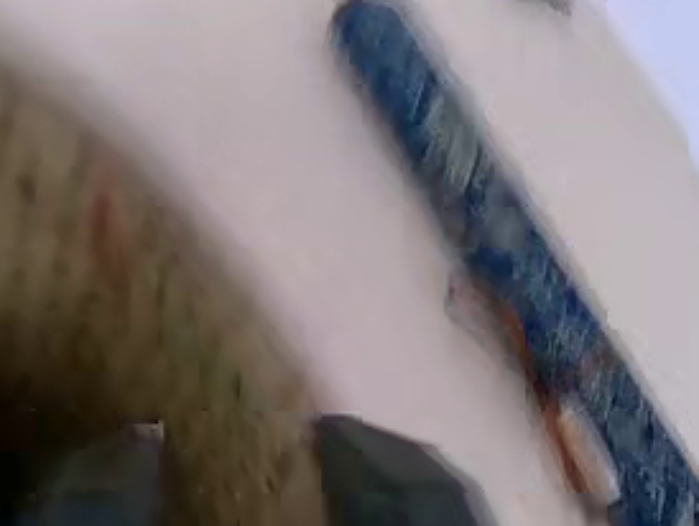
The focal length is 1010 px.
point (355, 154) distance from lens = 16.3 inches.
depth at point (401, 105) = 17.5 inches.
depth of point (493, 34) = 21.9 inches.
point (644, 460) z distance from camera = 14.9 inches.
